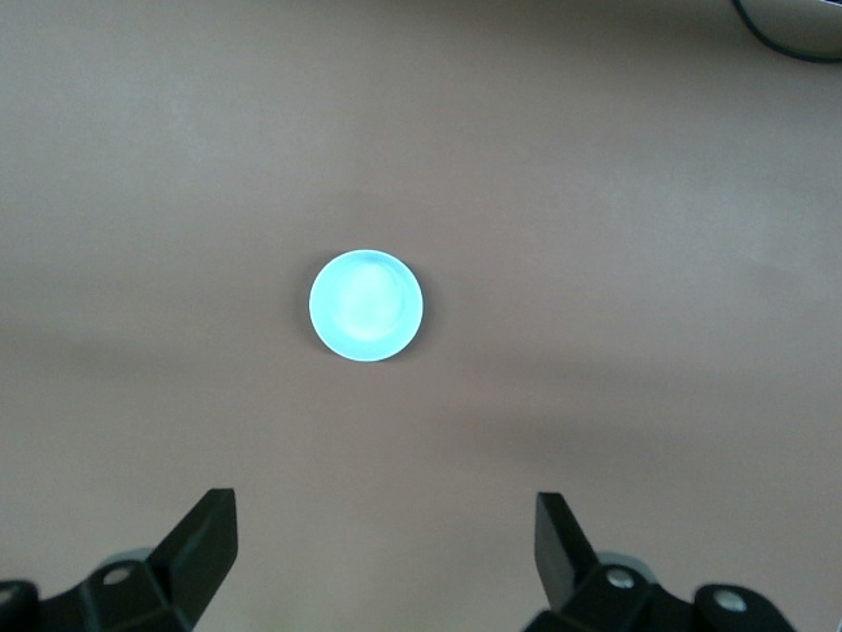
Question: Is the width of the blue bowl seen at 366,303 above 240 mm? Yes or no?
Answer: No

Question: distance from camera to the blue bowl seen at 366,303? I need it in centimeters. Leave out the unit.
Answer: 57.1

